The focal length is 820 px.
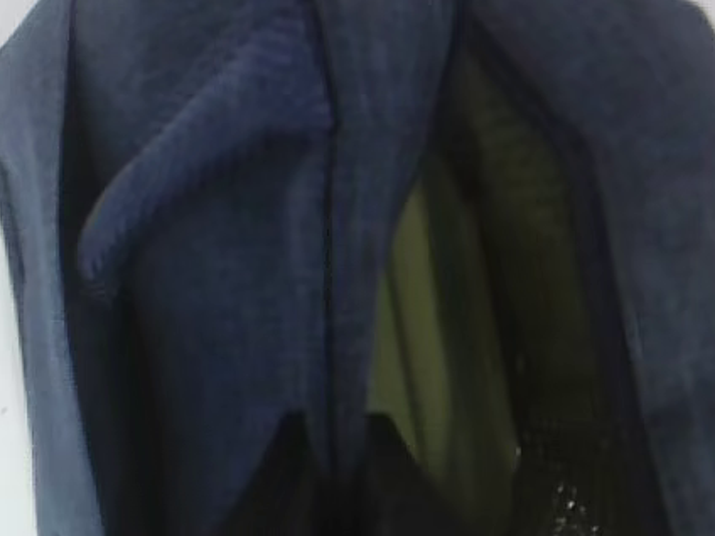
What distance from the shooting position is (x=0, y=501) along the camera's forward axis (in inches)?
9.72

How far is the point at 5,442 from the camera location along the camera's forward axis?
0.25 m

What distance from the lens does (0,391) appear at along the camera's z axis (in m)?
0.25

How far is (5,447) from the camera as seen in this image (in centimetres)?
24.7

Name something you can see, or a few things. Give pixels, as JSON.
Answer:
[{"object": "lunch bag", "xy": [204, 302]}]

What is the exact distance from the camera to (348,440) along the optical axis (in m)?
0.11

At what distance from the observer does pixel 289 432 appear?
0.11 metres
